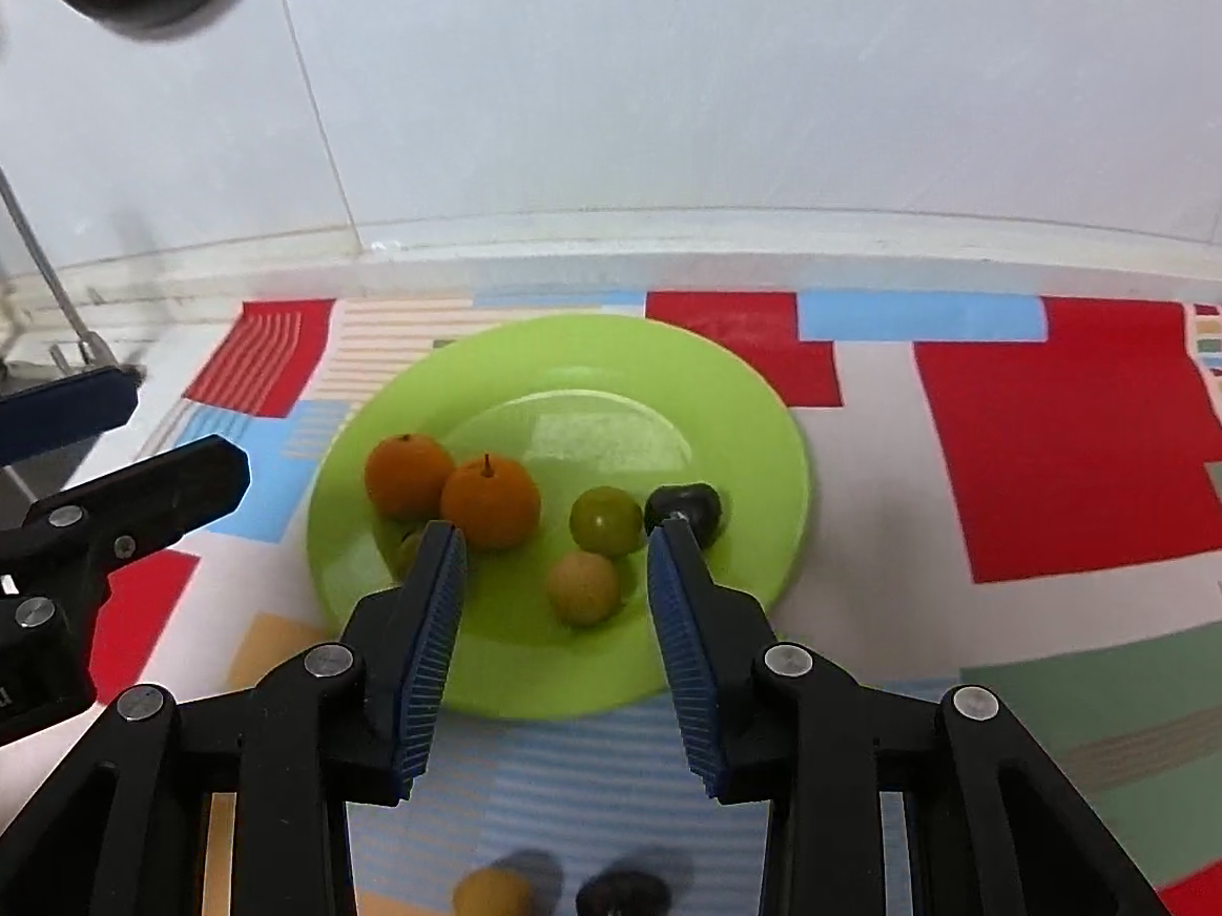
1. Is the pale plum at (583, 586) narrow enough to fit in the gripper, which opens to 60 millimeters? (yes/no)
yes
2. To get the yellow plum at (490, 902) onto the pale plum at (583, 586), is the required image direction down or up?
up
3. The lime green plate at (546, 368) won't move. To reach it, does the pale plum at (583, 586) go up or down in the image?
up
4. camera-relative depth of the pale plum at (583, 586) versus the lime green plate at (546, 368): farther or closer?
closer
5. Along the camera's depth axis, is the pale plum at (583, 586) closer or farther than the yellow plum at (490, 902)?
farther
